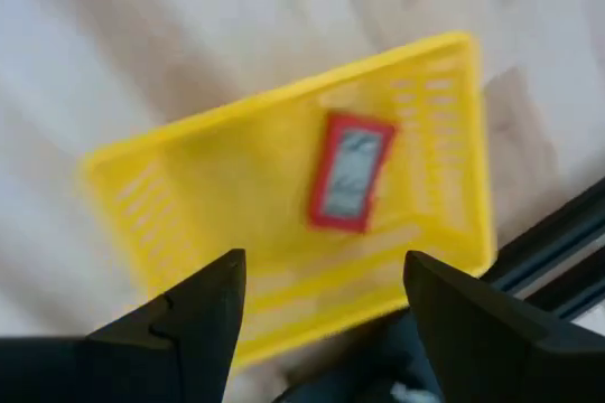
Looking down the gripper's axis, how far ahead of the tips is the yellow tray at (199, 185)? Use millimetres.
89
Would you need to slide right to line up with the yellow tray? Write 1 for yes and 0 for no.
0
